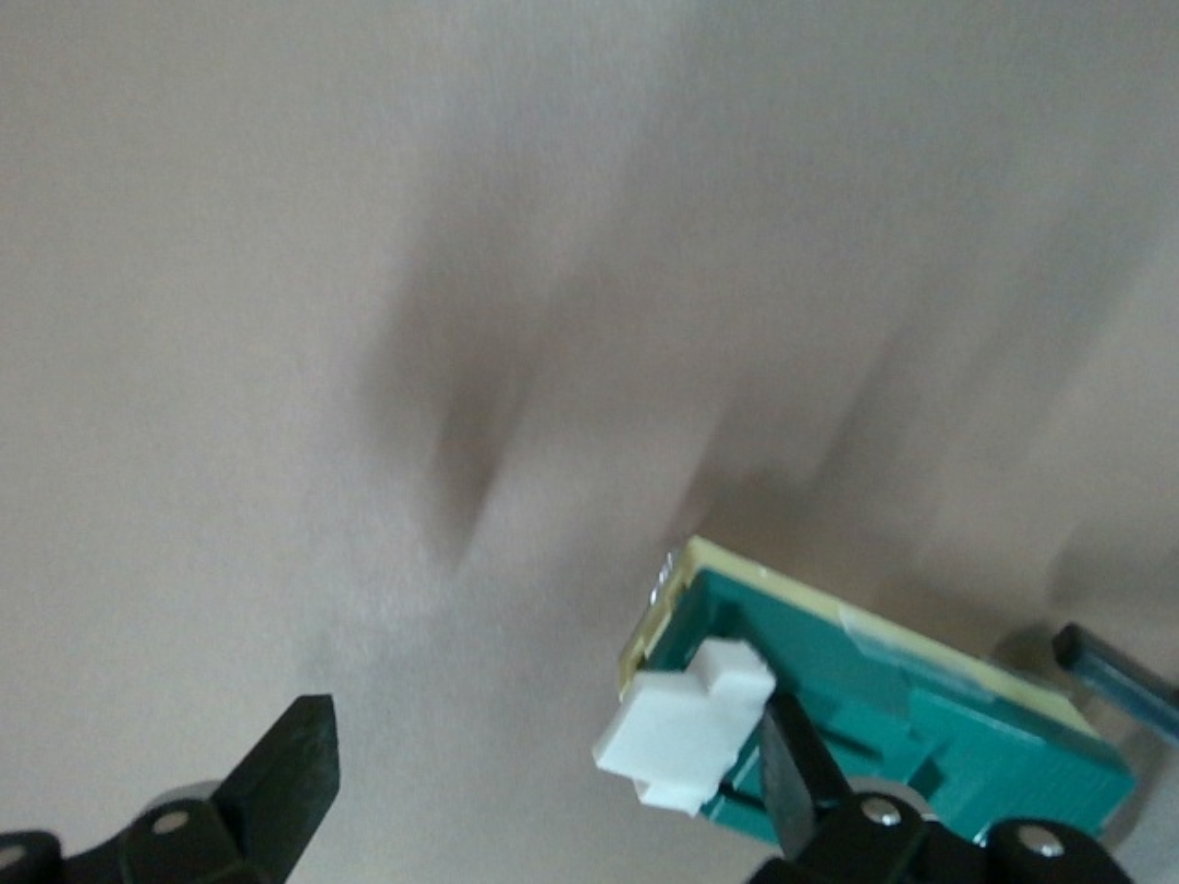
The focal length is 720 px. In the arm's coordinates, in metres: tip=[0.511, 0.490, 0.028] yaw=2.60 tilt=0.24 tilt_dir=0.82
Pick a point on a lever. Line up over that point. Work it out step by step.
Lever: pixel (686, 724)
Spot straight below the gripper: (557, 630)
Offset right in the picture ~ 0.031 m
Offset up in the picture ~ 0.007 m (measured in the arm's xy plane; from this camera angle, the point appears below the landing spot)
Picture right, in the arm's axes = (cos(yaw), sin(yaw)) = (cos(2.60), sin(2.60)) = (-0.857, 0.516)
Picture up, in the arm's axes = (-sin(yaw), cos(yaw)) = (-0.516, -0.857)
Move = offset right * picture right + offset up * picture up = 0.031 * (-0.857, 0.516) + 0.007 * (-0.516, -0.857) = (-0.030, 0.010) m
Target = tip + move = (0.511, 0.490) + (-0.030, 0.010) = (0.481, 0.500) m
Length of the move = sqrt((-0.030)**2 + 0.010**2) = 0.032 m
Lined up already (within 0.02 m)? 0.032 >= 0.02, so no
